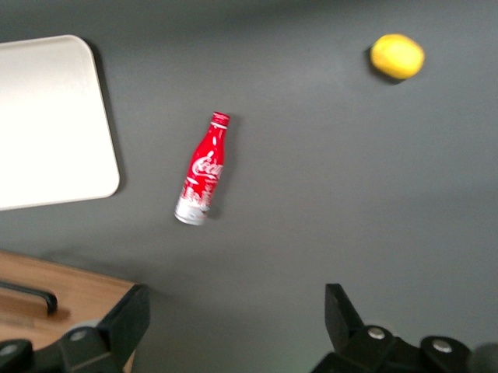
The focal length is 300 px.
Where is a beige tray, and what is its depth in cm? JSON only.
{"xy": [47, 124], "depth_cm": 50.6}
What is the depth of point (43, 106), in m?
0.500
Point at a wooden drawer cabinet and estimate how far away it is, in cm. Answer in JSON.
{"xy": [47, 299], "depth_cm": 43.6}
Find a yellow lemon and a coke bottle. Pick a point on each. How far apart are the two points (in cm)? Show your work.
Yellow lemon: at (398, 56), depth ~ 44.7 cm
Coke bottle: at (202, 169), depth ~ 47.8 cm
Gap in the image plane ~ 34.2 cm
Depth gap = 47.8 - 44.7 = 3.1 cm
Total distance = sqrt(gap in the image plane**2 + depth gap**2) = sqrt(34.2**2 + 3.1**2) = 34.3 cm
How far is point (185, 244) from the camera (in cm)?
55.3
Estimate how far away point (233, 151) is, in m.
0.519
